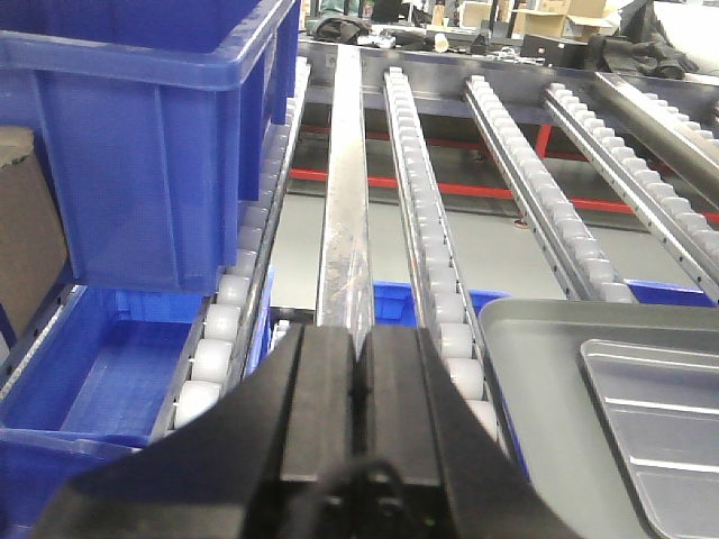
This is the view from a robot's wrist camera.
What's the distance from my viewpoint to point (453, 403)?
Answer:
The camera is 9.1 centimeters from point (453, 403).
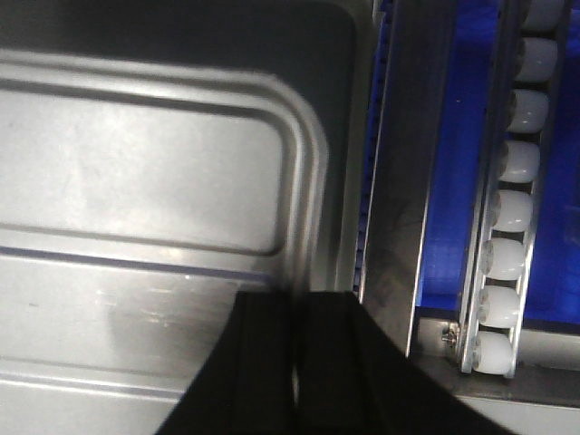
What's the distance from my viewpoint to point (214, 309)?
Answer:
The camera is 12.4 centimeters from point (214, 309).
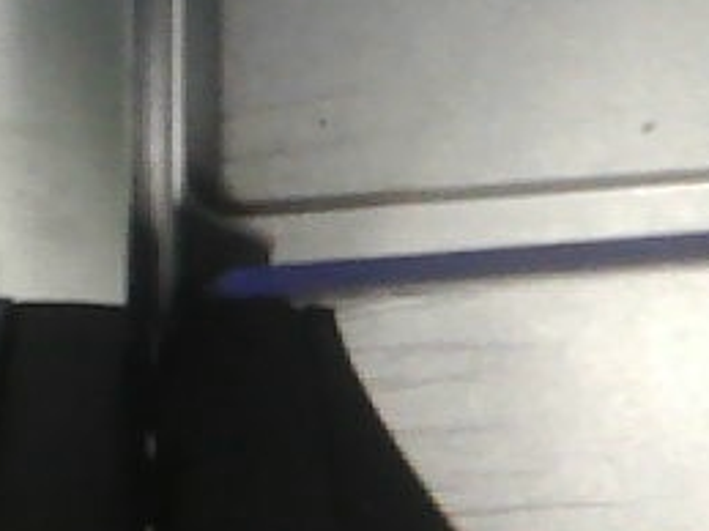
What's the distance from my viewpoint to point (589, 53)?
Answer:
The camera is 13.1 centimeters from point (589, 53).
